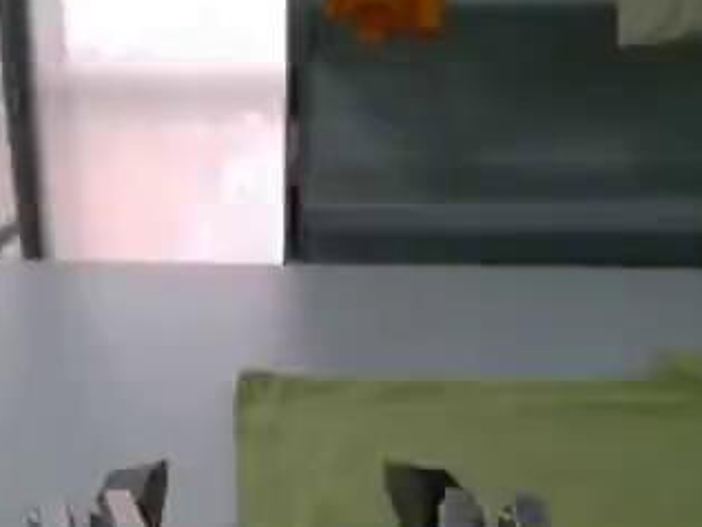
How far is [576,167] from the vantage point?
5.343 ft

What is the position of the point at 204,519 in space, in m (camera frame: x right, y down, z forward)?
(-0.069, 0.120, 0.332)

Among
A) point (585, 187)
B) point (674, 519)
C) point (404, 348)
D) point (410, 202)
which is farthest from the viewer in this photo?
point (585, 187)

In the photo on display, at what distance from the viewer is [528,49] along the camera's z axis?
159.9 centimetres

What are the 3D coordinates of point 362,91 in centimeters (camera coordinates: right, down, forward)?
(1.5, -36.3, 159.3)

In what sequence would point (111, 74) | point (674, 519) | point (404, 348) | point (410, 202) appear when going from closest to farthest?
point (674, 519), point (404, 348), point (410, 202), point (111, 74)

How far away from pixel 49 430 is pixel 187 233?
1501 millimetres

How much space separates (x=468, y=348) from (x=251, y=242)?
1.368m

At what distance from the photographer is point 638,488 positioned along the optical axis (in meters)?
0.383

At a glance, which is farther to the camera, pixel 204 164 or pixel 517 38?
pixel 204 164

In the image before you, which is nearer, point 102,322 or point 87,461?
point 87,461

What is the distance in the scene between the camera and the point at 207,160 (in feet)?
5.954

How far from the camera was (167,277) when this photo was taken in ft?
2.235

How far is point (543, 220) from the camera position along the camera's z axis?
130.3 centimetres

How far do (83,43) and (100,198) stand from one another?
1.263ft

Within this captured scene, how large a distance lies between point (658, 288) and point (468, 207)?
612mm

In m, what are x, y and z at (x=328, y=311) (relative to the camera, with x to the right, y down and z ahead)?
(-0.021, 0.040, 0.614)

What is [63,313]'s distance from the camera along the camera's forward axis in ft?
1.899

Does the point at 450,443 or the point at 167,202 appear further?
the point at 167,202

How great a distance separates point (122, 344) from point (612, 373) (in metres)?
0.343

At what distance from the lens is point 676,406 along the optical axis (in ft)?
1.548

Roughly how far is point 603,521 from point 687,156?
1501mm

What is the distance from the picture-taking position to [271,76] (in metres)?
1.753
